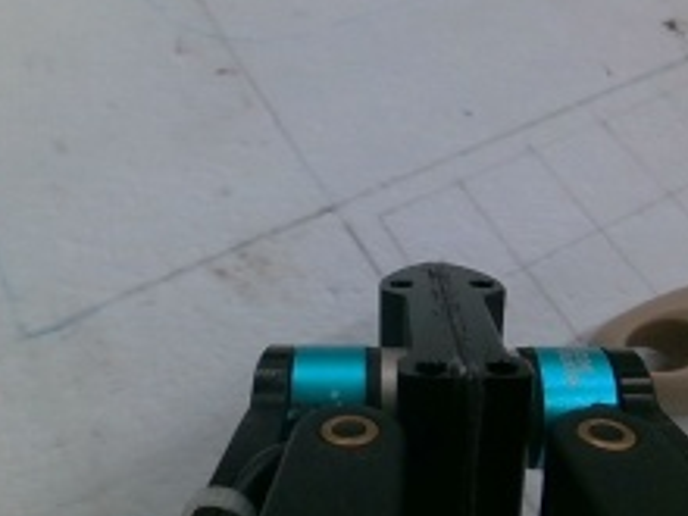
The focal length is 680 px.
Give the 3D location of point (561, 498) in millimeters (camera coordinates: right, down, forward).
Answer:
(21, 24, 65)

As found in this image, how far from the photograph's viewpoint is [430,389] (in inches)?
2.92

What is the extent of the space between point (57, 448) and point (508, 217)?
0.10m

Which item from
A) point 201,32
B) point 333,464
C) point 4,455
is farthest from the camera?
point 201,32

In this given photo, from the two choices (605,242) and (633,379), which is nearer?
(633,379)

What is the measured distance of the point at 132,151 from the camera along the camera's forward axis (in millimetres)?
152

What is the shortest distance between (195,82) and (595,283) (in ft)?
0.33

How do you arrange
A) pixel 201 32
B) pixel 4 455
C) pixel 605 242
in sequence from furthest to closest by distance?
1. pixel 201 32
2. pixel 605 242
3. pixel 4 455

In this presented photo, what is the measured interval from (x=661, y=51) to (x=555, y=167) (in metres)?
0.05

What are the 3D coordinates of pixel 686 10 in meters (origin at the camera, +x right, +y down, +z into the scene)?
(0.091, -0.066, 0.180)

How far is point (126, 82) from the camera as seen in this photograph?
16.4 cm

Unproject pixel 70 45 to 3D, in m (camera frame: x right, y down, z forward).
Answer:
(-0.067, -0.052, 0.171)

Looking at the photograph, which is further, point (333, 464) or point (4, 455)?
point (4, 455)

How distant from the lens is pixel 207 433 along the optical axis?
0.12 meters

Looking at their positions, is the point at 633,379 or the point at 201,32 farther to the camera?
the point at 201,32

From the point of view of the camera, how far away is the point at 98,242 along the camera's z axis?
0.14 m

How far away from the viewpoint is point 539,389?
7.7cm

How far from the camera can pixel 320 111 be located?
0.16 metres

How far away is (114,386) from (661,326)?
9.7 centimetres

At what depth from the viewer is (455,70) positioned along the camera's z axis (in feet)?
0.55

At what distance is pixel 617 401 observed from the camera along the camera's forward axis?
0.248 ft

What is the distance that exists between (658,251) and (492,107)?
50mm

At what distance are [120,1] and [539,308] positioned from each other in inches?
5.19
